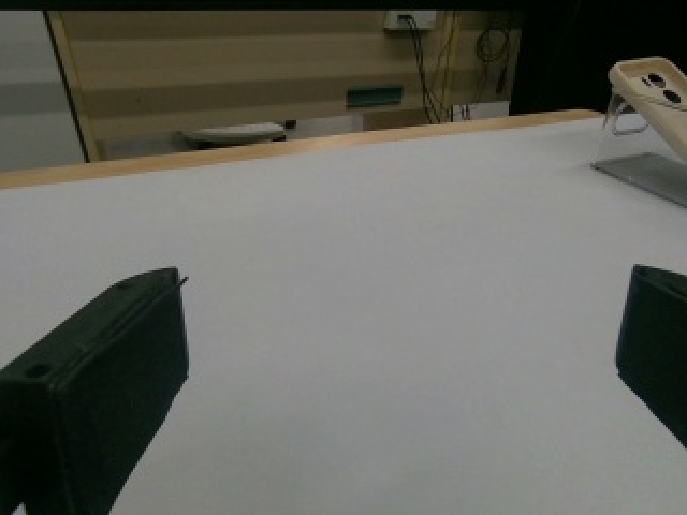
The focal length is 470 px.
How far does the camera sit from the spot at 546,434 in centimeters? 18 cm
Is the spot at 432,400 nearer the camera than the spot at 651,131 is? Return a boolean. true
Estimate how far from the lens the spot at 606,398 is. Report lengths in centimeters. 20 cm
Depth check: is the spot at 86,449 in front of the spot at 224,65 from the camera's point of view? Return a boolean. true
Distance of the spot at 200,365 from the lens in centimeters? 21 cm
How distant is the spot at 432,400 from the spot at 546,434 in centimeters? 5 cm
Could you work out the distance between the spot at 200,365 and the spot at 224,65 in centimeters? 131 cm
